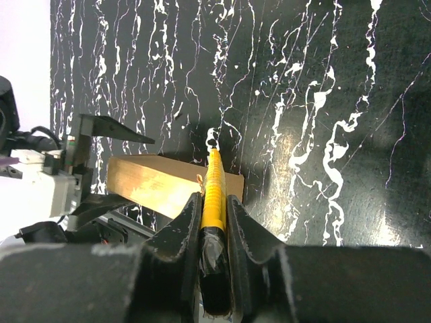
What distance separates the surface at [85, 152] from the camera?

32.1 cm

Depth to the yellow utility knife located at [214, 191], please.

13.3 cm

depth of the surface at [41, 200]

24.6 cm

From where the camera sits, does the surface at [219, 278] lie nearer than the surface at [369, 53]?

yes

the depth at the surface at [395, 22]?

25.0 cm

